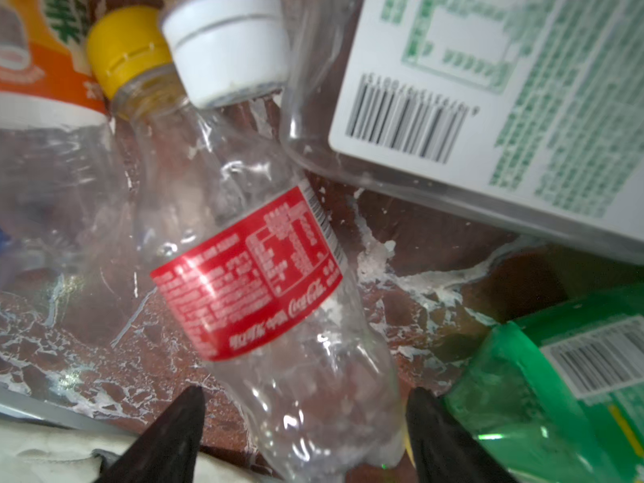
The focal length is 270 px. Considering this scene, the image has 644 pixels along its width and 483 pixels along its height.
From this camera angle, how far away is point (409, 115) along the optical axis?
0.226ft

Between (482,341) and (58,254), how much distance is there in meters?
0.226

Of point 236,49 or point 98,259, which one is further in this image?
point 98,259

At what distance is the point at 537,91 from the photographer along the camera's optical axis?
0.068 meters

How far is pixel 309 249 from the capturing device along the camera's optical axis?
80mm

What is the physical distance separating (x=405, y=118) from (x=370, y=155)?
0.011 m

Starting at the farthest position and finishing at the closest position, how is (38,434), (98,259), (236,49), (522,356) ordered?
(38,434), (98,259), (522,356), (236,49)

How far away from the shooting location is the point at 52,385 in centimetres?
17.1

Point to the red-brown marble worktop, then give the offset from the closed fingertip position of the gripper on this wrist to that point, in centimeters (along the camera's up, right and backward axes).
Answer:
(406, 250), offset (4.7, 4.7, -3.5)

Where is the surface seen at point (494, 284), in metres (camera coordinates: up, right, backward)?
(-0.019, 0.080, -0.134)

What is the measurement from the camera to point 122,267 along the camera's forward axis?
135 millimetres

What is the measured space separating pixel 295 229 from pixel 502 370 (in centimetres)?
10.6

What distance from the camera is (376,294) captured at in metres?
0.138

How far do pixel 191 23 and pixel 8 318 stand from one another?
8.13 inches

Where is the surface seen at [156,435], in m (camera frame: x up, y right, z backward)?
(-0.047, -0.043, -0.066)

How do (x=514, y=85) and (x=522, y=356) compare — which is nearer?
(x=514, y=85)

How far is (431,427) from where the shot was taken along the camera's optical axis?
0.254 ft

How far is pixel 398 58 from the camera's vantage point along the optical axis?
2.51 inches
